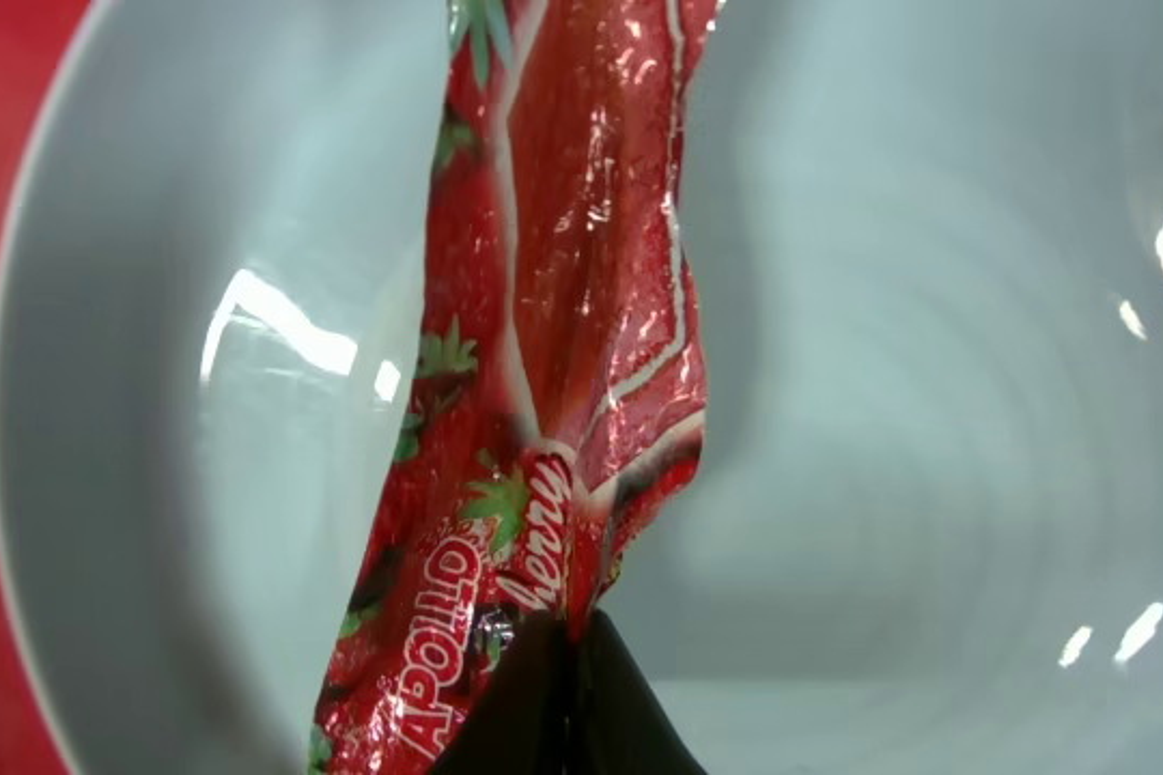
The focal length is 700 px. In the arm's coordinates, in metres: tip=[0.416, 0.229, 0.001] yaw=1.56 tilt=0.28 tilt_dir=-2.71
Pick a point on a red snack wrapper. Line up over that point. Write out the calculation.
Red snack wrapper: at (554, 388)
Going straight down, the gripper lands at: (568, 626)
Error right in the picture ≈ 0.000 m
Error up in the picture ≈ 0.037 m
Picture right, in the arm's axes = (cos(yaw), sin(yaw)) = (cos(1.56), sin(1.56)) = (0.011, 1.000)
Picture up, in the arm's axes = (-sin(yaw), cos(yaw)) = (-1.000, 0.011)
Move = error right × picture right + error up × picture up = 0.000 × (0.011, 1.000) + 0.037 × (-1.000, 0.011) = (-0.037, 0.000) m
New position = tip + move = (0.416, 0.229) + (-0.037, 0.000) = (0.379, 0.229) m
Length of the move = √((-0.037)² + 0.000²) = 0.037 m
Lined up already (within 0.02 m)? 0.037 ≥ 0.02, so no
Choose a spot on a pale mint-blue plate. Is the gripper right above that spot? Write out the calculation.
Pale mint-blue plate: at (918, 388)
Going straight down, the gripper lands at: (568, 626)
Error right in the picture ≈ 0.044 m
Error up in the picture ≈ 0.036 m
Picture right, in the arm's axes = (cos(yaw), sin(yaw)) = (cos(1.56), sin(1.56)) = (0.011, 1.000)
Picture up, in the arm's axes = (-sin(yaw), cos(yaw)) = (-1.000, 0.011)
Move = error right × picture right + error up × picture up = 0.044 × (0.011, 1.000) + 0.036 × (-1.000, 0.011) = (-0.036, 0.044) m
New position = tip + move = (0.416, 0.229) + (-0.036, 0.044) = (0.380, 0.273) m
Length of the move = √((-0.036)² + 0.044²) = 0.057 m
Lined up (within 0.02 m)? 0.057 ≥ 0.02, so no
